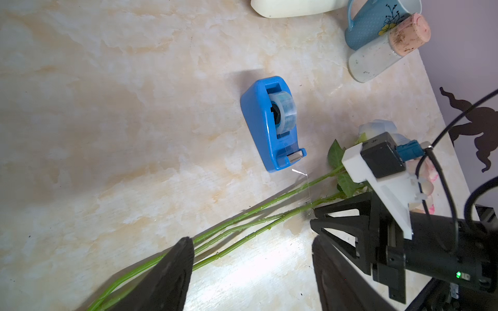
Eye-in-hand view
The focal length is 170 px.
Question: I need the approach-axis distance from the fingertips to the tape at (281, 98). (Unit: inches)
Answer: about 6in

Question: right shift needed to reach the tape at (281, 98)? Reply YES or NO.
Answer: YES

